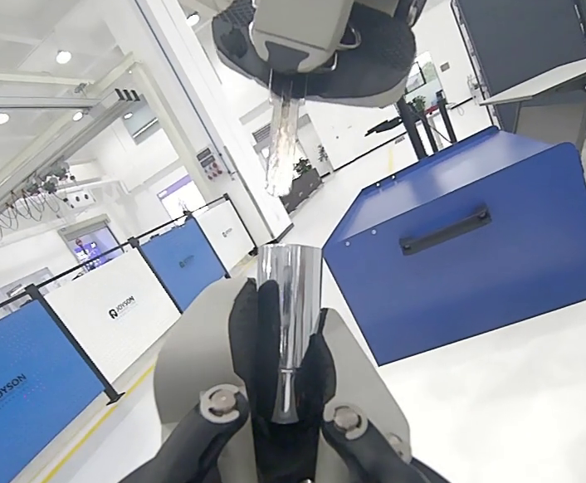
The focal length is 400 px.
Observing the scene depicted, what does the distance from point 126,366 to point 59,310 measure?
815 mm

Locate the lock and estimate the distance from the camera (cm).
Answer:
(290, 275), 11.6 cm

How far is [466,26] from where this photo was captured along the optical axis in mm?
3640

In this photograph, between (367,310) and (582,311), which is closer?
(582,311)

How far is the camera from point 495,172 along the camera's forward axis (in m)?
0.614

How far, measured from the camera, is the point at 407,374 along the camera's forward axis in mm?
603

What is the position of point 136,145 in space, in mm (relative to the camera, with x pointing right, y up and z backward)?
(-2511, 1520, -6690)

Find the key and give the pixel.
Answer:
(280,148)

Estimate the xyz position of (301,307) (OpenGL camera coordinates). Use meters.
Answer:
(0.002, -0.019, -0.111)

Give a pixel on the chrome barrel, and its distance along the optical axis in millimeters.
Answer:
(290, 341), 106 millimeters

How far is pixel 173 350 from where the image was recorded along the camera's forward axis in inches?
3.62

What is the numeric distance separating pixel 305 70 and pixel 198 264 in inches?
213.42

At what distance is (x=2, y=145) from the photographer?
571.8cm

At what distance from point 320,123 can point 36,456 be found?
6.829 meters

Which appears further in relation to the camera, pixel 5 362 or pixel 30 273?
pixel 30 273

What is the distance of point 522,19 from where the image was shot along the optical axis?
11.398 feet

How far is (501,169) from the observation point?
611 mm

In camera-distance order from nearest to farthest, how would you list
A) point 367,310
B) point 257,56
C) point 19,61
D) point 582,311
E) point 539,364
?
point 257,56, point 539,364, point 582,311, point 367,310, point 19,61

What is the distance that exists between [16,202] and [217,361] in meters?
7.028

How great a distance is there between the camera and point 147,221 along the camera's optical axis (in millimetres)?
6916
